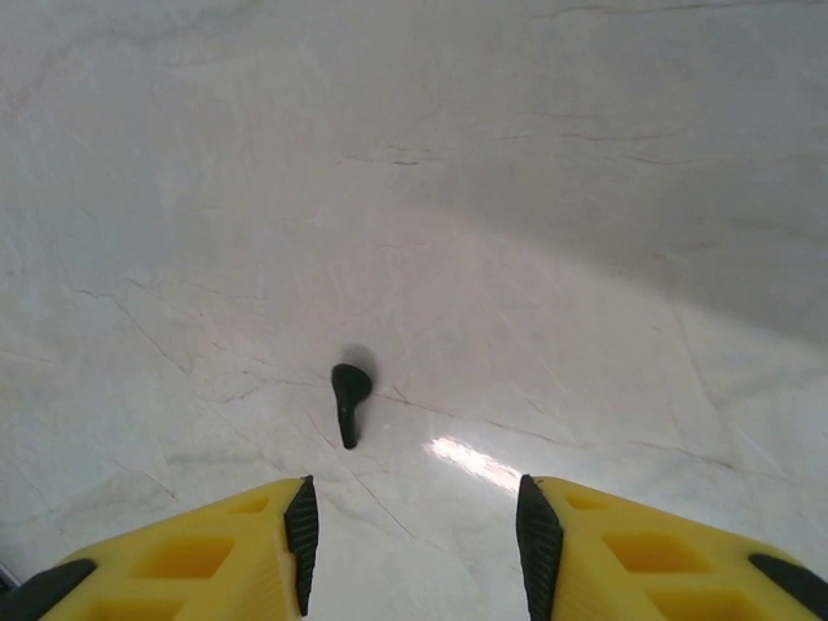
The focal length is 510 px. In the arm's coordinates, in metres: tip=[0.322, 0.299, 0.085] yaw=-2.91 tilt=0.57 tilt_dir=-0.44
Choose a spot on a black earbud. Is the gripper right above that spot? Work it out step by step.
Black earbud: pixel (352, 382)
Where the gripper would land: (521, 400)
Gap right in the picture ≈ -0.057 m
Gap up in the picture ≈ 0.001 m
Picture right, in the arm's axes = (cos(yaw), sin(yaw)) = (cos(-2.91), sin(-2.91)) = (-0.973, -0.230)
Picture up, in the arm's axes = (-sin(yaw), cos(yaw)) = (0.230, -0.973)
Move = gap right × picture right + gap up × picture up = -0.057 × (-0.973, -0.230) + 0.001 × (0.230, -0.973) = (0.056, 0.012) m
New position = tip + move = (0.322, 0.299) + (0.056, 0.012) = (0.378, 0.311) m
Distance to move = √(0.056² + 0.012²) = 0.057 m
Lined up (within 0.02 m)? 0.057 ≥ 0.02, so no
